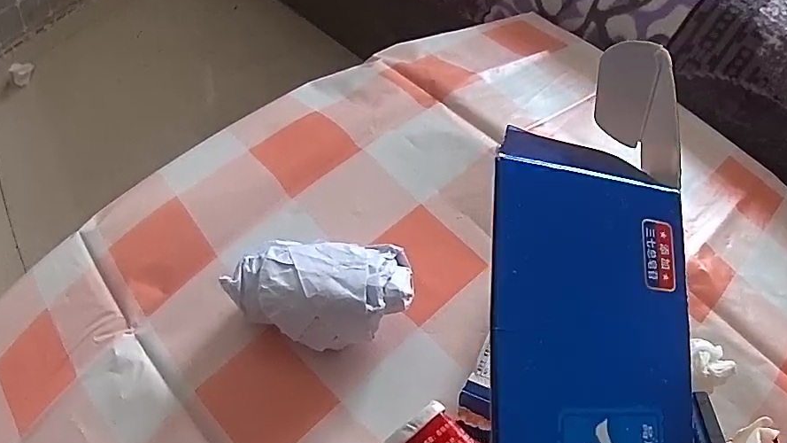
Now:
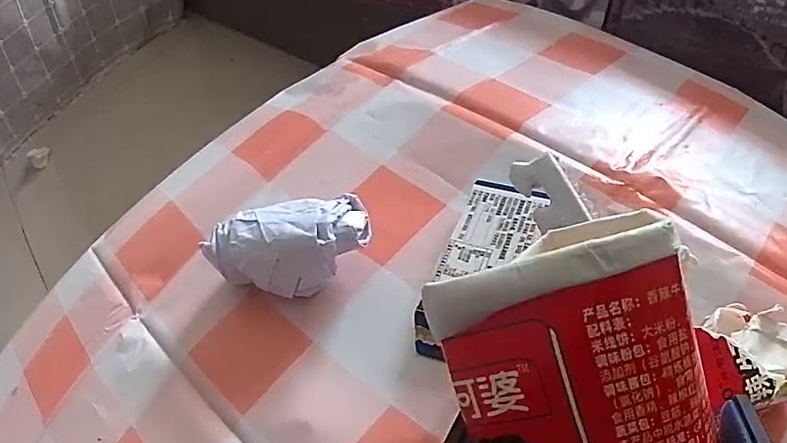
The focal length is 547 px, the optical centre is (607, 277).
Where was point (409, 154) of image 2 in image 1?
[451, 198]
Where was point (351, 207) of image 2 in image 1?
[398, 263]
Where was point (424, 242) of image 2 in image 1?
[465, 305]
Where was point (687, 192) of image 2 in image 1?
[727, 290]
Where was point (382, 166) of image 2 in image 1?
[421, 206]
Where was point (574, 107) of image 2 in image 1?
hidden
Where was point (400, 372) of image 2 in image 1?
out of view
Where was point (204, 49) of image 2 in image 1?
out of view
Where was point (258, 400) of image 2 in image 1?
out of view
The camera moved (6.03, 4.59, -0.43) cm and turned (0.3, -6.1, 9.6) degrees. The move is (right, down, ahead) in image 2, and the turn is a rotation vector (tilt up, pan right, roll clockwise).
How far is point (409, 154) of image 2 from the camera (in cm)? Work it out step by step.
Match in image 1: (451, 198)
Lens distortion: too large to triangulate
Depth ≈ 32.5 cm
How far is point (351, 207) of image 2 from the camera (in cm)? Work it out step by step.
Match in image 1: (398, 263)
Lens distortion: too large to triangulate
Depth ≈ 26.4 cm
